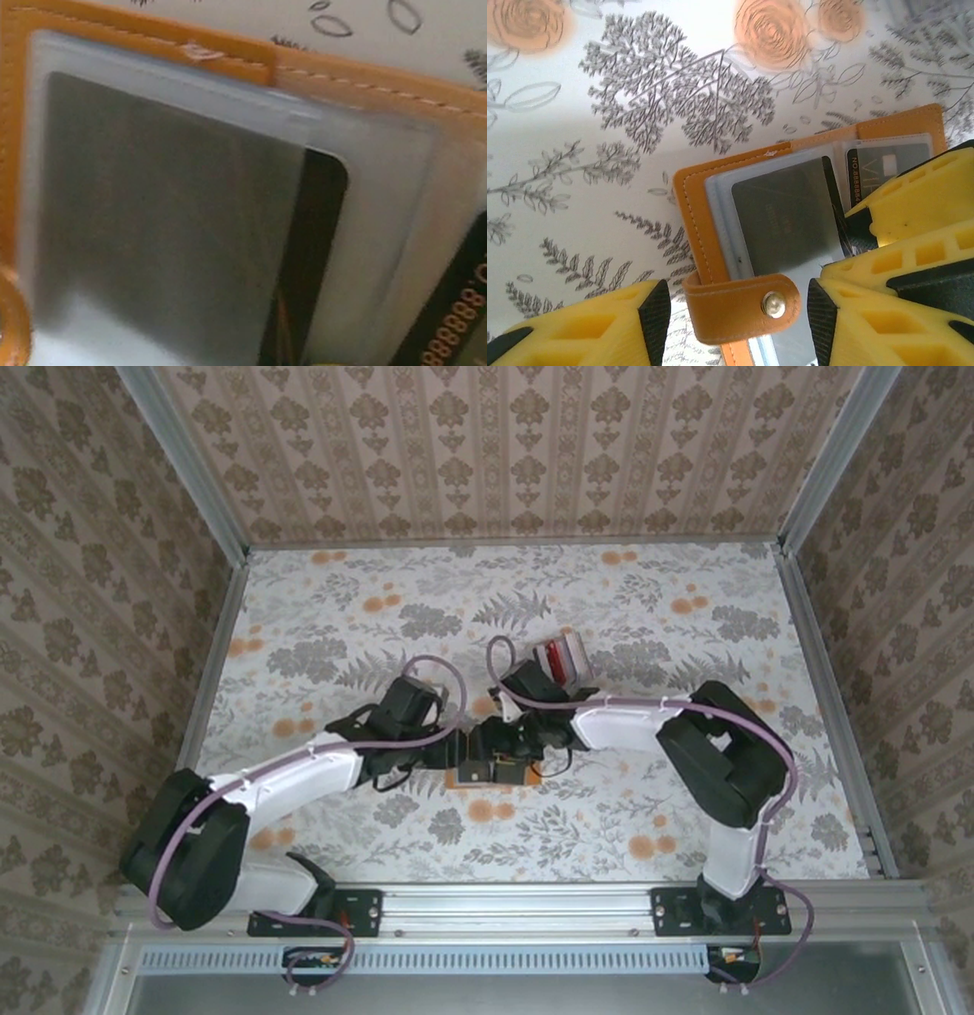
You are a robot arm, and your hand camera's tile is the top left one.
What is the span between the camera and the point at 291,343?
0.096 metres

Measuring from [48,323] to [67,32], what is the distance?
6.0 centimetres

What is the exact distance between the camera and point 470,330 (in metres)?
0.084

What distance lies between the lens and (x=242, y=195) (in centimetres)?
9.4

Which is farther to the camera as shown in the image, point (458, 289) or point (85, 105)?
point (85, 105)

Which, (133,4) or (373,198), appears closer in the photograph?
(373,198)

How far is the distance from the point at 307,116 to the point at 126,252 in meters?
0.042

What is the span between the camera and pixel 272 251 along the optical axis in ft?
0.307

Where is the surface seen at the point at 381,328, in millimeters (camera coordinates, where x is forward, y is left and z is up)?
(90, -19, -21)

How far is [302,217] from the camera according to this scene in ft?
0.296

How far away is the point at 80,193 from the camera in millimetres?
111

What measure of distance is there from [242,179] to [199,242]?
0.014 metres

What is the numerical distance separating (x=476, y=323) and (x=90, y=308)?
0.069m

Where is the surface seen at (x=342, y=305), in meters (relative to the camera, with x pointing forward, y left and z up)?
(0.091, -0.014, -0.018)

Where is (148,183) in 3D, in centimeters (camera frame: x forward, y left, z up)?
(10.2, 1.6, 0.0)

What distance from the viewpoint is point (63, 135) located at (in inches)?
4.36

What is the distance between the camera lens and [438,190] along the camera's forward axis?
0.272 ft

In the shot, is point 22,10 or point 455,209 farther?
point 22,10

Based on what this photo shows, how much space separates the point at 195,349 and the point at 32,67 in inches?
2.41

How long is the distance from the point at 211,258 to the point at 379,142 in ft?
0.107

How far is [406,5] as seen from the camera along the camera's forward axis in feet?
0.274
